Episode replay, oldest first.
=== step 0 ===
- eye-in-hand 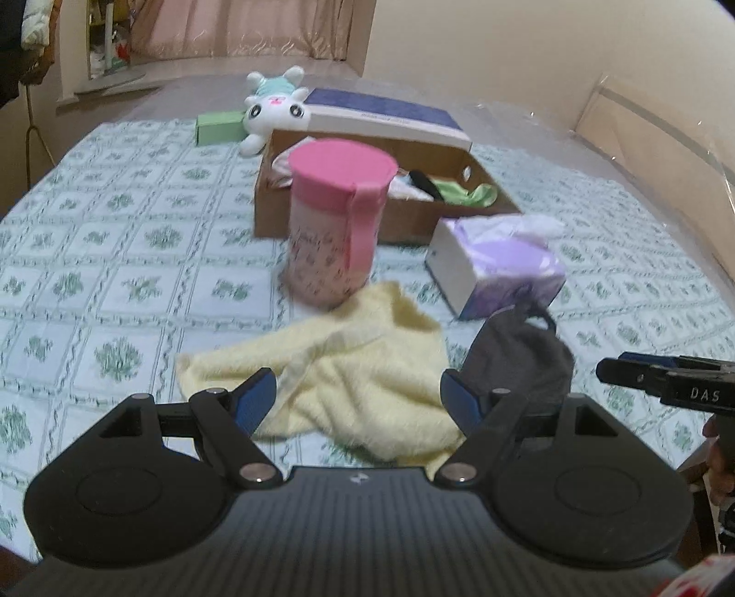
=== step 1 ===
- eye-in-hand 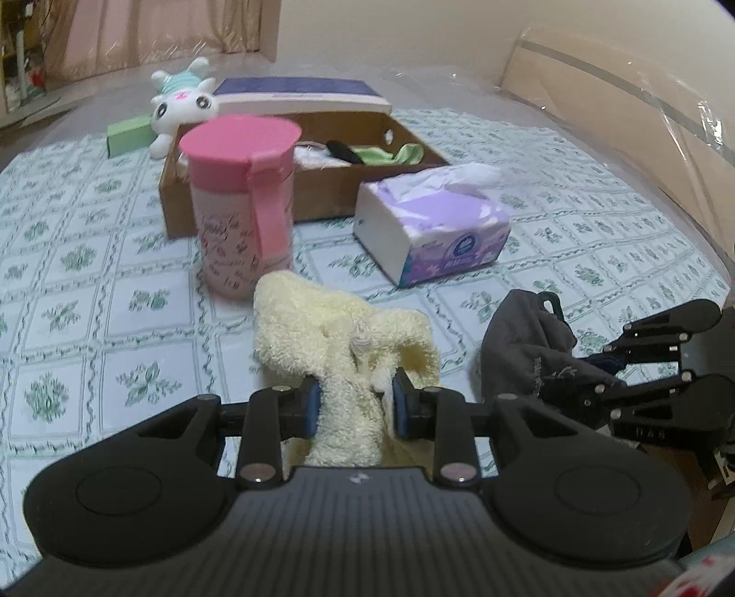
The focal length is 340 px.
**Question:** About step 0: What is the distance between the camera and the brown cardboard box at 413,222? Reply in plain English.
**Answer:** It's about 15.7 inches away.

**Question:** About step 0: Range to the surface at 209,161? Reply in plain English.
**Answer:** Roughly 20.4 inches.

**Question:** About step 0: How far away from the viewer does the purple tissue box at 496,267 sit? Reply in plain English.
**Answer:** The camera is 12.4 inches from the purple tissue box at 496,267.

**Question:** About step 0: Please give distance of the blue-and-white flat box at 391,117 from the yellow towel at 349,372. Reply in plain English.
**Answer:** Best guess: 22.9 inches.

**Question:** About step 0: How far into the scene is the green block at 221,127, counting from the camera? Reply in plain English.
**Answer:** I'd estimate 22.1 inches.

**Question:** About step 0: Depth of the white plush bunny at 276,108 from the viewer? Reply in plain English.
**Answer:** Close to 20.7 inches.

